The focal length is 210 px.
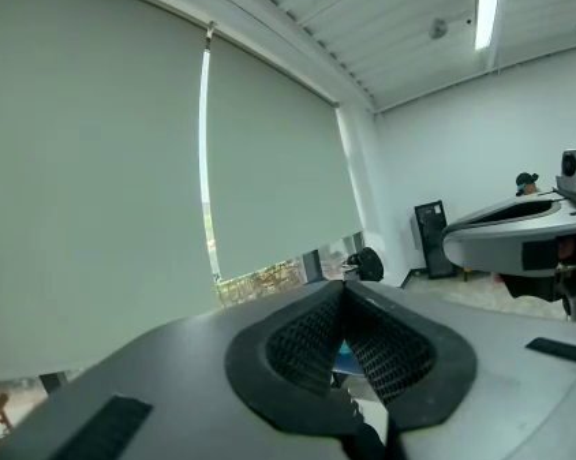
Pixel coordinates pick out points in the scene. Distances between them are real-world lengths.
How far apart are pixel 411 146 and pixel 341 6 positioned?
2.432 metres

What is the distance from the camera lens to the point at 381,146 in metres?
3.104

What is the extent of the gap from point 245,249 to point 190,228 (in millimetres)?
338

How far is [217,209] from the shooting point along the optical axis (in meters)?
1.171

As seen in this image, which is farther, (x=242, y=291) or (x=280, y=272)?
(x=280, y=272)

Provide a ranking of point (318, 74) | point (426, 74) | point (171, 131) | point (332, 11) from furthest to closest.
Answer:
point (426, 74) → point (318, 74) → point (332, 11) → point (171, 131)

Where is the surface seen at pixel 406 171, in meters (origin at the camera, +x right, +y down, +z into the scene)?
(1.936, -0.922, 2.929)

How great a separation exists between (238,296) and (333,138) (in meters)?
1.940

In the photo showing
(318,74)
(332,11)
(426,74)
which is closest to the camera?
(332,11)

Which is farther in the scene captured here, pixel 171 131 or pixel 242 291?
pixel 242 291

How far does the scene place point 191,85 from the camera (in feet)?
3.451

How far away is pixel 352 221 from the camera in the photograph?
7.481 feet

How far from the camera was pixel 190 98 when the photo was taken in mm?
1054

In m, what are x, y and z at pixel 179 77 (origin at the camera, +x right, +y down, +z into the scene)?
(-0.703, -0.844, 0.994)

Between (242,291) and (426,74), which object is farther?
(426,74)

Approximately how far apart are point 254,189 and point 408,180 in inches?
107.84

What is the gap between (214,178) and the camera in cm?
117.0

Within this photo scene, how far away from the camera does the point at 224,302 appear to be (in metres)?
1.308

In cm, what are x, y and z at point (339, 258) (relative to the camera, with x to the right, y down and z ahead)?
(56.6, 33.9, 233.5)

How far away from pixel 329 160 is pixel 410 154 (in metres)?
1.782

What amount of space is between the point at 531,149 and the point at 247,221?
150.78 inches

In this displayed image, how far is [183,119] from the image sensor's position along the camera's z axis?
3.391 feet

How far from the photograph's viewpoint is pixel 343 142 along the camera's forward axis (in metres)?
2.429
